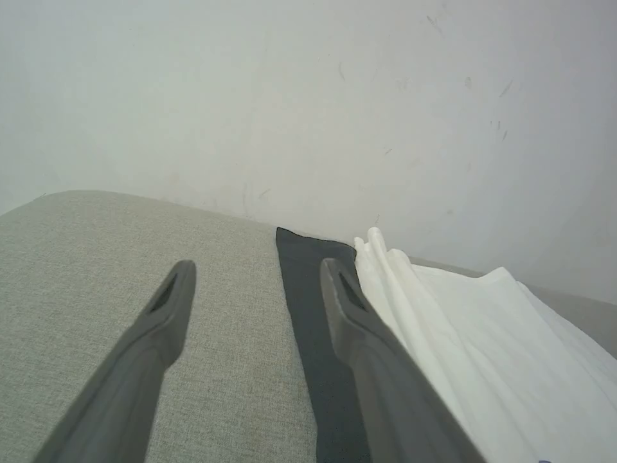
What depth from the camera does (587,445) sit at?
0.837ft

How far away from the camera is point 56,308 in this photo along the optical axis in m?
0.235

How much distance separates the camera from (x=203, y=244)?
37.6 cm

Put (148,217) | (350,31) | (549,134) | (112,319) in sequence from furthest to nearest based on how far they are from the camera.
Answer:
(549,134), (350,31), (148,217), (112,319)

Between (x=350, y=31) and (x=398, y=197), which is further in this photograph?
(x=398, y=197)

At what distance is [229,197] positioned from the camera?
654 mm

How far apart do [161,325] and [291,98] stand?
21.96 inches

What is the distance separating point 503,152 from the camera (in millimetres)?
609

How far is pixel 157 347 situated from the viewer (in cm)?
7.1

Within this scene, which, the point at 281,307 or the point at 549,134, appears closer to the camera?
the point at 281,307

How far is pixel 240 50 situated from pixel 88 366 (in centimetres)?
52.5

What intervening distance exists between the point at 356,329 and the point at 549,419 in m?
0.296

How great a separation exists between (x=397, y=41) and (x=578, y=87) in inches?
12.24

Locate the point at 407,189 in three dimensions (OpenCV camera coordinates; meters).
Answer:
(0.189, -0.081, 0.643)

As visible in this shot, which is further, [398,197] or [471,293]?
[398,197]

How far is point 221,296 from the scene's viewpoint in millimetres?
294

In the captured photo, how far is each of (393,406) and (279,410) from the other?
175 millimetres

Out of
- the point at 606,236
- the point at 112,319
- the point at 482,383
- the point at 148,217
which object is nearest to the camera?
the point at 112,319

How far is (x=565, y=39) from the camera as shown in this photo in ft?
1.739

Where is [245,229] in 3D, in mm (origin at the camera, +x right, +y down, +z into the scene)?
(-93, -3, 458)

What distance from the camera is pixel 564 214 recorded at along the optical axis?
661 millimetres

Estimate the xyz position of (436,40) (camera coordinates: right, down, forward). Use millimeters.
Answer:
(200, -303, 530)

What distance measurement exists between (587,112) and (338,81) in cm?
42.5
